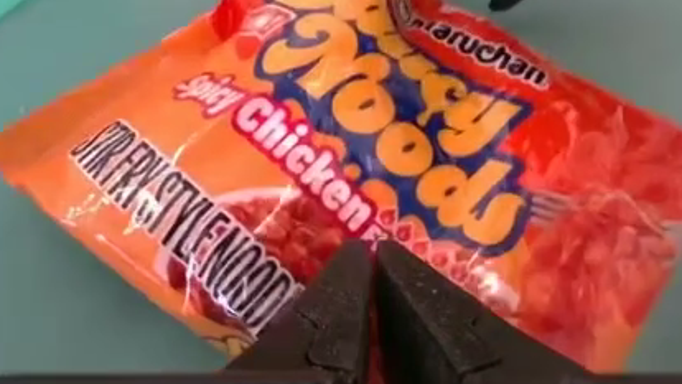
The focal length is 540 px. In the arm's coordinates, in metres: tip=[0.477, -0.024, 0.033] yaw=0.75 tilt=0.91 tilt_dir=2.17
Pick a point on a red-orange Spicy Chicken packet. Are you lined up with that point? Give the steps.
Red-orange Spicy Chicken packet: at (368, 190)
Spot straight below the gripper: (342, 306)
Error right in the picture ≈ -0.003 m
Error up in the picture ≈ 0.013 m
Picture right, in the arm's axes = (cos(yaw), sin(yaw)) = (cos(0.75), sin(0.75)) = (0.732, 0.682)
Picture up, in the arm's axes = (-sin(yaw), cos(yaw)) = (-0.682, 0.732)
Move = error right × picture right + error up × picture up = -0.003 × (0.732, 0.682) + 0.013 × (-0.682, 0.732) = (-0.011, 0.007) m
Goal = tip + move = (0.477, -0.024) + (-0.011, 0.007) = (0.466, -0.017) m
Length of the move = √((-0.011)² + 0.007²) = 0.013 m
Lined up (within 0.02 m)? 0.013 < 0.02, so yes
